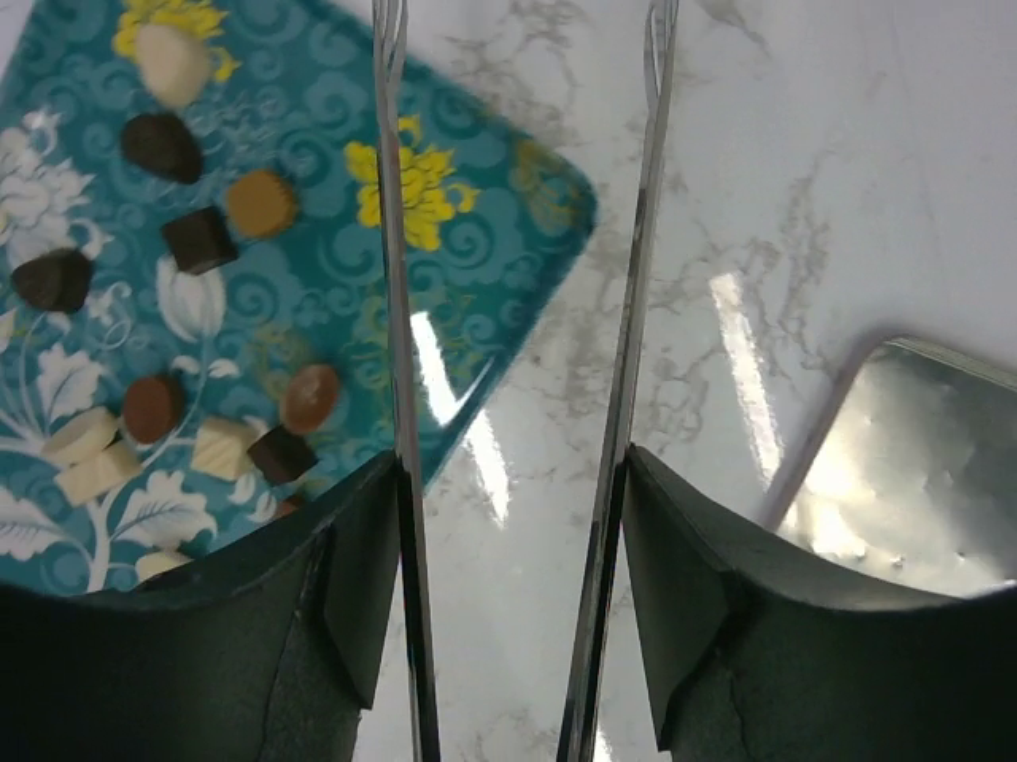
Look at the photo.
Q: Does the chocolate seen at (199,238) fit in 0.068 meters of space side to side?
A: yes
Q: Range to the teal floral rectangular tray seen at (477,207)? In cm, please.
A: Estimated at 29.7 centimeters.
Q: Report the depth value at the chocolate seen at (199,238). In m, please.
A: Its depth is about 0.291 meters.
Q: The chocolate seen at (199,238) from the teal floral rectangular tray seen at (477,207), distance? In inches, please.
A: Close to 5.2 inches.
